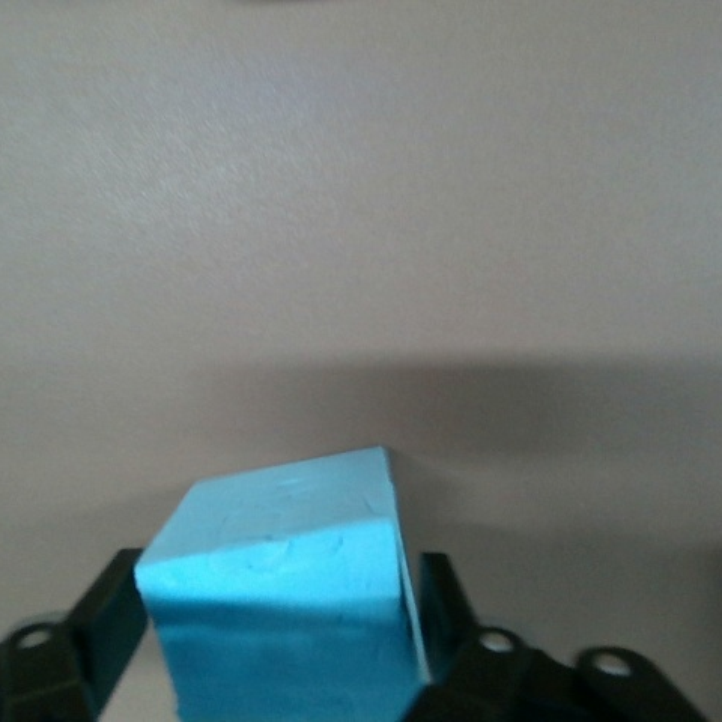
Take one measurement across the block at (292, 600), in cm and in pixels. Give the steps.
Real span ≈ 6.0 cm
Edge pixels: (155, 626), (410, 579)
Span in the image = √((410 − 155)² + (626 − 579)²) = 259 px
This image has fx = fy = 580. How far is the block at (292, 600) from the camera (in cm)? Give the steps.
Depth = focal length × real span / span in the image = 580 × 6.0 / 259 = 13.4 cm
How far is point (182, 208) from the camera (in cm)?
18.2
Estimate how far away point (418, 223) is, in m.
0.18
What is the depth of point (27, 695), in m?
0.09
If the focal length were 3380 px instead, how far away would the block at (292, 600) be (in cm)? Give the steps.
Depth = focal length × real span / span in the image = 3380 × 6.0 / 259 = 78.3 cm
